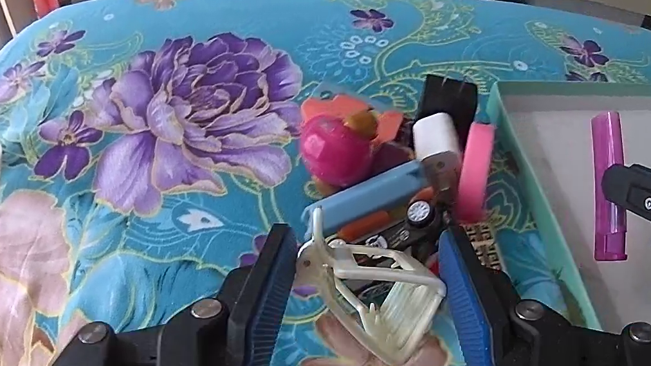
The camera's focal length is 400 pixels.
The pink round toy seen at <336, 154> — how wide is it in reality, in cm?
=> I'd estimate 4.1 cm.
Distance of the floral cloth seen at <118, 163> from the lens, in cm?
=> Looks like 24.7 cm.
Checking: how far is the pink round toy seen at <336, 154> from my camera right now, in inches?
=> That's 7.6 in.
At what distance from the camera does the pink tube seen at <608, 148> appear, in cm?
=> Somewhere near 16.9 cm.
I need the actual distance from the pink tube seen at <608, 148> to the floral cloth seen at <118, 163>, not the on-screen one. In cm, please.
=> Somewhere around 30.9 cm.
